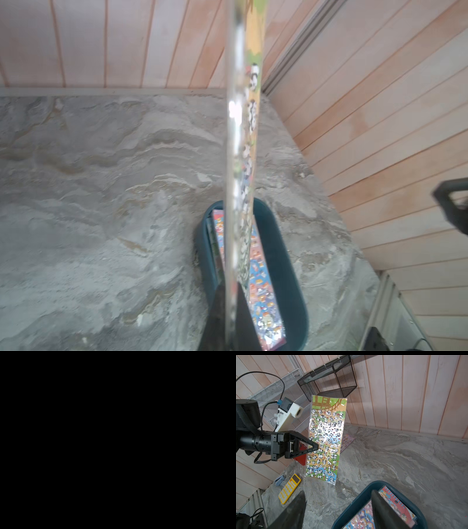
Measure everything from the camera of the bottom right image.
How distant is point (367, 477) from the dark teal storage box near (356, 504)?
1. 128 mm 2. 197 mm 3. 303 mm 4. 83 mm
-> 1.
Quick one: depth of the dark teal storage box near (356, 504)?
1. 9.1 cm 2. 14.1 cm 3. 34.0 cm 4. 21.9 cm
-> 3.
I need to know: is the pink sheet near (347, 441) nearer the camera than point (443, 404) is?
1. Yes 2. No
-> 2.
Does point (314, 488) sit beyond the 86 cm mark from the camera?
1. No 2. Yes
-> 1.
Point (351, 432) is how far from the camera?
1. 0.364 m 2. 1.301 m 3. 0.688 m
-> 3.
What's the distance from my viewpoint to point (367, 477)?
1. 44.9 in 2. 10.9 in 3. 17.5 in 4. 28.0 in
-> 3.
